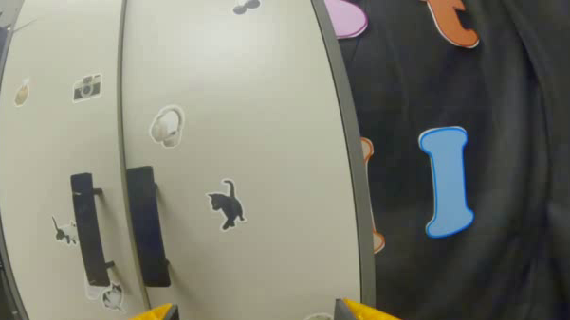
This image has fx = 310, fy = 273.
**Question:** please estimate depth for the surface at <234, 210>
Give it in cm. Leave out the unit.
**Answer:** 30.8

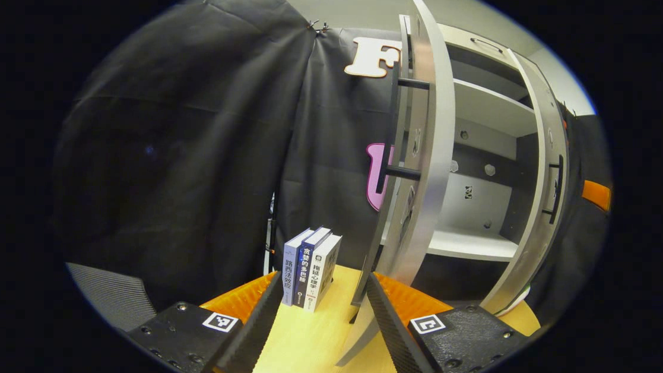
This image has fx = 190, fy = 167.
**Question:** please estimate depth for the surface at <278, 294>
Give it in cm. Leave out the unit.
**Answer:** 11.4

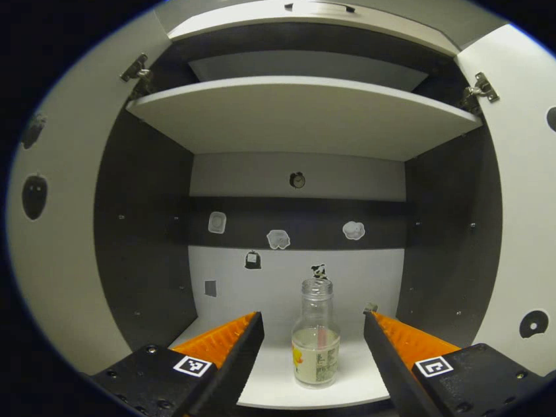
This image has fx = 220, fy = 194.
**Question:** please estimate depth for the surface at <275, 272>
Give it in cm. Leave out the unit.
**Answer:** 41.7

